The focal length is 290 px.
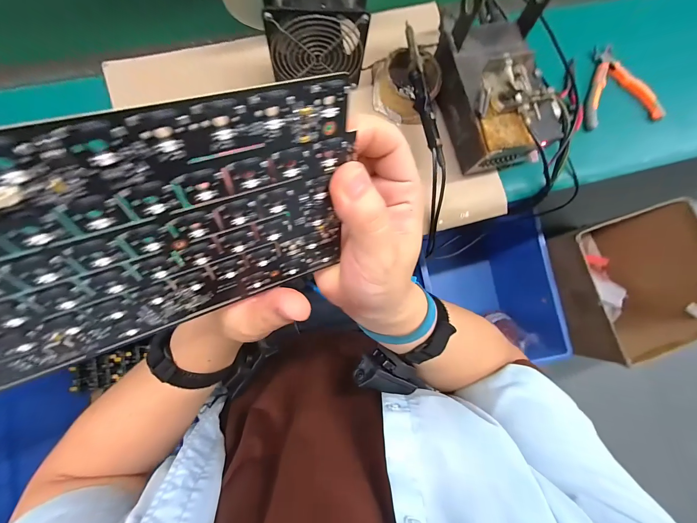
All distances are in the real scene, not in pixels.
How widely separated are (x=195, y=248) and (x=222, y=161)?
0.157 ft

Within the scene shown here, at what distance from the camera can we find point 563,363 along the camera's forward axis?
2.965 ft

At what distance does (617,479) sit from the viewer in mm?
214

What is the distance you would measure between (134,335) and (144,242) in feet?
0.232

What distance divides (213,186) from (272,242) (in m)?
0.049

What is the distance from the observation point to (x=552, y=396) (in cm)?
28.7

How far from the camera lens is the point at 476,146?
0.382 meters

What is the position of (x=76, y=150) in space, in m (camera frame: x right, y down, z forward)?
(-0.083, -0.034, 0.090)

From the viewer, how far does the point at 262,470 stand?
0.246 m

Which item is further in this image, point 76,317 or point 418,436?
point 418,436

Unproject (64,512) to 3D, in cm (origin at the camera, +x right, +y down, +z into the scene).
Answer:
(-22.9, 20.3, 23.7)

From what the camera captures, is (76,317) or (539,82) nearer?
(76,317)

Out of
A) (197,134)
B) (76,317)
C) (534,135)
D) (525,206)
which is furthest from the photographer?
(525,206)

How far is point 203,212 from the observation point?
12.8cm

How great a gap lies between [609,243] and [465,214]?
1.285 metres

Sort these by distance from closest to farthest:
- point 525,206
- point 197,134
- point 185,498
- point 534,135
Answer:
point 197,134 → point 185,498 → point 534,135 → point 525,206

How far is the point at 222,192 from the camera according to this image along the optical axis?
4.94 inches

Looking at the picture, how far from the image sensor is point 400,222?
7.24 inches

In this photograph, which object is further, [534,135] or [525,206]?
[525,206]

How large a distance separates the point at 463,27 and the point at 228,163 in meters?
0.394

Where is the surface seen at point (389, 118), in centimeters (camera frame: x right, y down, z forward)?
(6.1, -21.1, 43.1)

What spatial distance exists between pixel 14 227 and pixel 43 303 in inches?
1.67

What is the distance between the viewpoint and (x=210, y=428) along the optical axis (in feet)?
0.967
